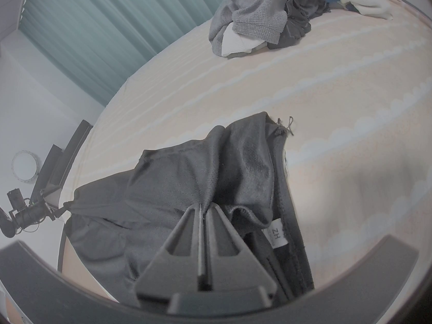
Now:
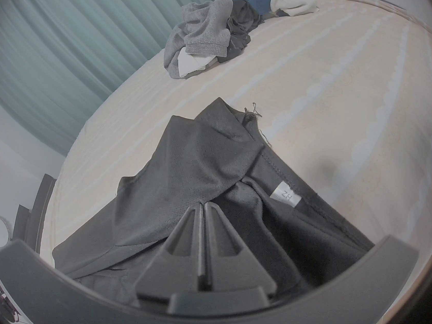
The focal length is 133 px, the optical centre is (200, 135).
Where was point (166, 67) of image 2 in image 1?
[211, 40]
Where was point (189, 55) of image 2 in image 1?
[236, 33]
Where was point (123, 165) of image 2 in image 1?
[148, 134]
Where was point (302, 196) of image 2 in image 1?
[289, 241]
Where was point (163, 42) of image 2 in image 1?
[214, 10]
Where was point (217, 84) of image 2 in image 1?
[258, 76]
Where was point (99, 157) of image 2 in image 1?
[131, 119]
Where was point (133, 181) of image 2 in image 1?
[152, 158]
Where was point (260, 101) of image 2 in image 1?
[298, 115]
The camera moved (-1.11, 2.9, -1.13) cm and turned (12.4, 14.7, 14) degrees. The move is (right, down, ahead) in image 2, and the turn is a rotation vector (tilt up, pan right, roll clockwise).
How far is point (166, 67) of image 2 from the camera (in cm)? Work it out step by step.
In image 1: (211, 40)
Lens distortion: too large to triangulate
Depth ≈ 38.1 cm
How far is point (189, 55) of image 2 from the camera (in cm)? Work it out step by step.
In image 1: (236, 33)
Lens distortion: too large to triangulate
Depth ≈ 26.7 cm
